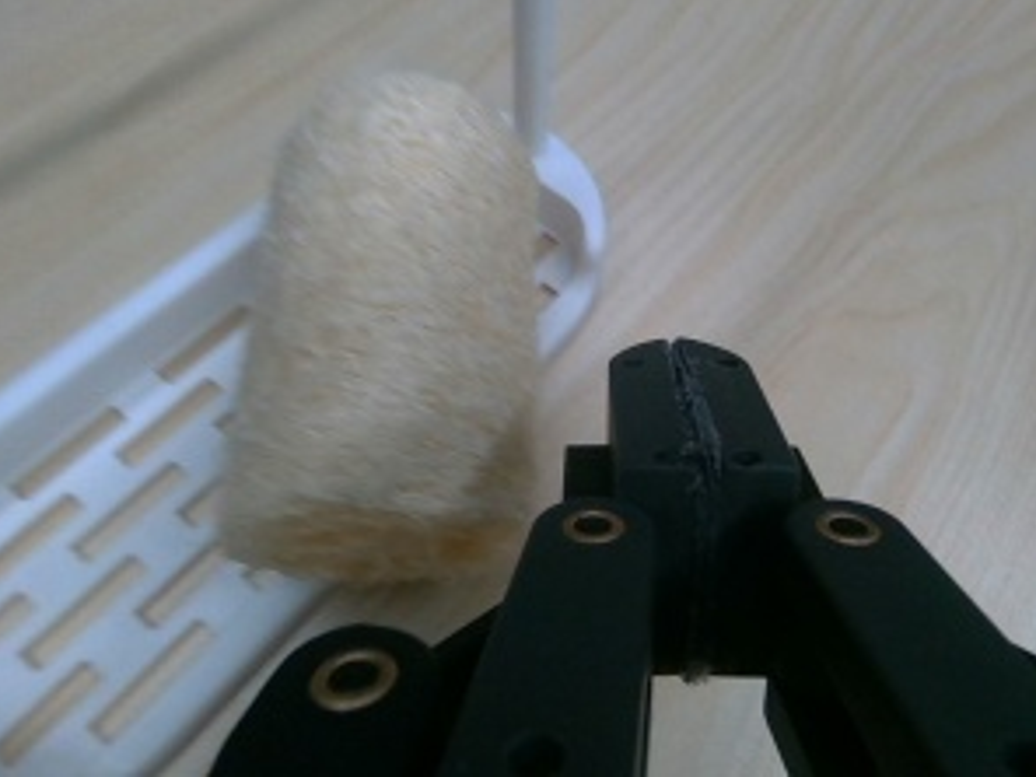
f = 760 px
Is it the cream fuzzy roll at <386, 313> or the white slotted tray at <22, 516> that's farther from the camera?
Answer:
the white slotted tray
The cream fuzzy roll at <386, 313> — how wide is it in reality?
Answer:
approx. 4.7 cm
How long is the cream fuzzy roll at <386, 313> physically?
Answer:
approx. 8.9 cm
